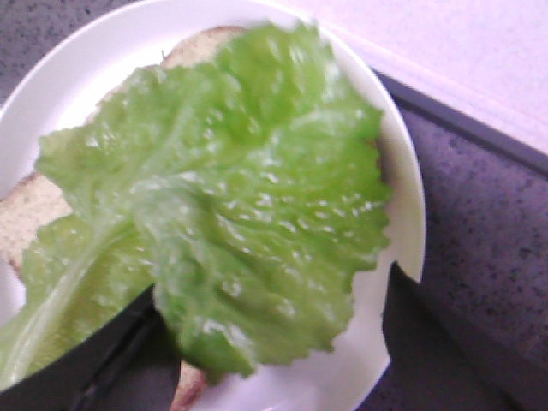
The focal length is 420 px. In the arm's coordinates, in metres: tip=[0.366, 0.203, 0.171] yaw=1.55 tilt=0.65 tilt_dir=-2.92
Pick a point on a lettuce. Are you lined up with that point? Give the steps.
Lettuce: pixel (221, 183)
Spot straight below the gripper: (282, 311)
Gap right in the image ~ -0.013 m
Gap up in the image ~ 0.034 m
Image right, in the arm's axes = (cos(yaw), sin(yaw)) = (cos(1.55), sin(1.55)) = (0.021, 1.000)
Image up, in the arm's axes = (-sin(yaw), cos(yaw)) = (-1.000, 0.021)
Move = gap right * image right + gap up * image up = -0.013 * (0.021, 1.000) + 0.034 * (-1.000, 0.021) = (-0.034, -0.012) m
Target = tip + move = (0.366, 0.203) + (-0.034, -0.012) = (0.332, 0.191) m
Distance to move = sqrt((-0.034)**2 + (-0.012)**2) = 0.036 m
Lined up (within 0.02 m)? 0.036 >= 0.02, so no
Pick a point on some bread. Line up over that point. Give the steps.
Bread: pixel (35, 203)
Spot straight below the gripper: (282, 311)
Gap right in the image ~ -0.103 m
Gap up in the image ~ 0.044 m
Image right, in the arm's axes = (cos(yaw), sin(yaw)) = (cos(1.55), sin(1.55)) = (0.021, 1.000)
Image up, in the arm's axes = (-sin(yaw), cos(yaw)) = (-1.000, 0.021)
Move = gap right * image right + gap up * image up = -0.103 * (0.021, 1.000) + 0.044 * (-1.000, 0.021) = (-0.046, -0.102) m
Target = tip + move = (0.366, 0.203) + (-0.046, -0.102) = (0.320, 0.101) m
Distance to move = sqrt((-0.046)**2 + (-0.102)**2) = 0.112 m
Lined up already (within 0.02 m)? 0.112 >= 0.02, so no
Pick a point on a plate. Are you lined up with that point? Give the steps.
Plate: pixel (62, 90)
Spot straight below the gripper: (282, 311)
Gap right in the image ~ -0.101 m
Gap up in the image ~ 0.097 m
Image right, in the arm's axes = (cos(yaw), sin(yaw)) = (cos(1.55), sin(1.55)) = (0.021, 1.000)
Image up, in the arm's axes = (-sin(yaw), cos(yaw)) = (-1.000, 0.021)
Move = gap right * image right + gap up * image up = -0.101 * (0.021, 1.000) + 0.097 * (-1.000, 0.021) = (-0.099, -0.099) m
Target = tip + move = (0.366, 0.203) + (-0.099, -0.099) = (0.267, 0.104) m
Distance to move = sqrt((-0.099)**2 + (-0.099)**2) = 0.140 m
Lined up (within 0.02 m)? 0.140 >= 0.02, so no
